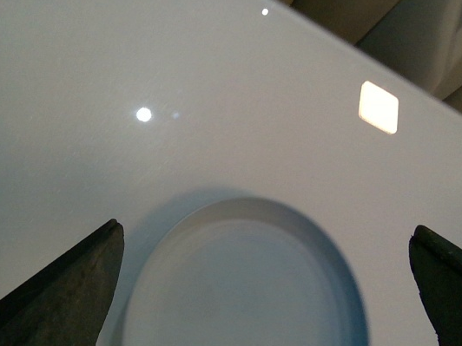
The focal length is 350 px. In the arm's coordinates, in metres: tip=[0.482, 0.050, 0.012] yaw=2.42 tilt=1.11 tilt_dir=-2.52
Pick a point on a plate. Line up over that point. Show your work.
Plate: at (246, 283)
Going straight down, the gripper lands at: (135, 307)
Gap right in the image ~ 0.084 m
Gap up in the image ~ 0.024 m
Image right, in the arm's axes = (cos(yaw), sin(yaw)) = (cos(2.42), sin(2.42)) = (-0.751, 0.661)
Image up, in the arm's axes = (-sin(yaw), cos(yaw)) = (-0.661, -0.751)
Move = gap right * image right + gap up * image up = 0.084 * (-0.751, 0.661) + 0.024 * (-0.661, -0.751) = (-0.079, 0.038) m
Target = tip + move = (0.482, 0.050) + (-0.079, 0.038) = (0.403, 0.088) m
Length of the move = sqrt((-0.079)**2 + 0.038**2) = 0.088 m
Lined up to begin with (within 0.02 m)? 0.088 >= 0.02, so no
